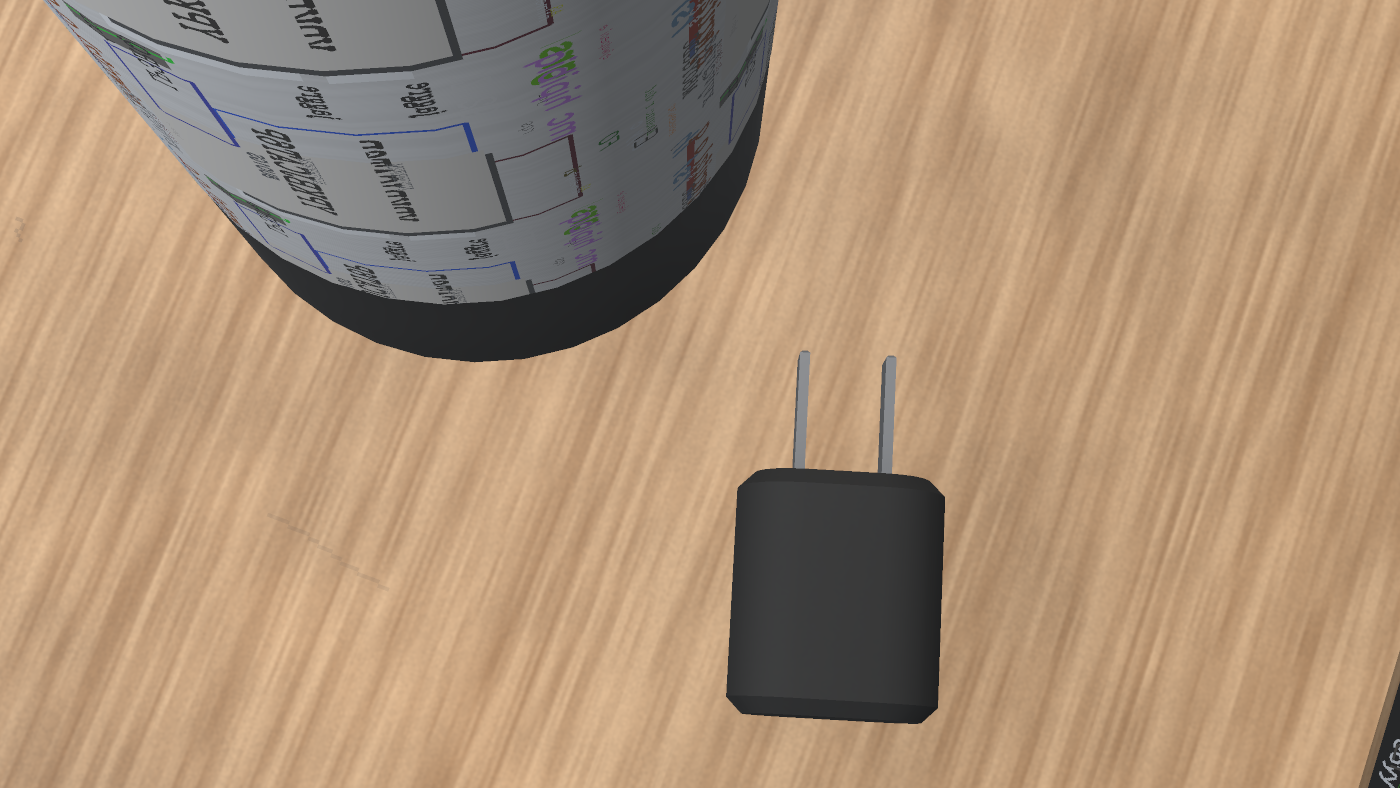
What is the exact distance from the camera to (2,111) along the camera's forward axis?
0.309 metres

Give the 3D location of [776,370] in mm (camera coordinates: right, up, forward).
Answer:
(12, 4, 303)

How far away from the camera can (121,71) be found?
19.8 cm

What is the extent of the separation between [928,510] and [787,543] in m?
0.021

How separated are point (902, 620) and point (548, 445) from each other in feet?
0.205

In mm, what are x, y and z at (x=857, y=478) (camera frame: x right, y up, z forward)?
(22, -12, 278)

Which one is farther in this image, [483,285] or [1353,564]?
[1353,564]

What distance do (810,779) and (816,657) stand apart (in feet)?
0.092

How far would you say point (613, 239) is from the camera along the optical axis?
25.3cm

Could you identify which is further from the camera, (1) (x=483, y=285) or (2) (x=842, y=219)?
(2) (x=842, y=219)

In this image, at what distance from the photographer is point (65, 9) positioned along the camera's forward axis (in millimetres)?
184

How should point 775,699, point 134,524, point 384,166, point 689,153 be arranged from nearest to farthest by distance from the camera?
point 384,166, point 689,153, point 775,699, point 134,524

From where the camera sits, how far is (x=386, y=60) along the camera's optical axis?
0.564 feet

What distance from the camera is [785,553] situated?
276 millimetres

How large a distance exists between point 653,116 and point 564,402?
9.2 centimetres

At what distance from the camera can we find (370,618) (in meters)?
0.295

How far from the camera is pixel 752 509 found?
0.280 m

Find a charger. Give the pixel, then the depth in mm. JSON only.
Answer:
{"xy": [837, 585], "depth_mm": 274}
